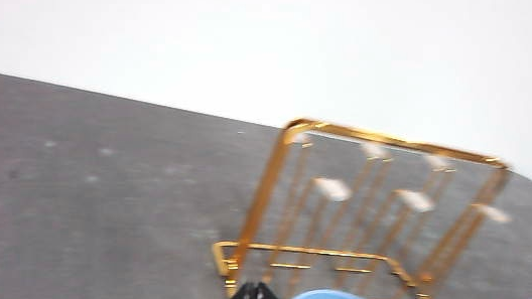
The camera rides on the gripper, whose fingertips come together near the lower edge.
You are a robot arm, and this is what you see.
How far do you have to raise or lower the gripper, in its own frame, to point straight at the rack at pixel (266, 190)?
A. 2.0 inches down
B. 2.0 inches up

A

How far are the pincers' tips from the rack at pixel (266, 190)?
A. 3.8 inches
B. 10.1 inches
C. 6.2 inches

B

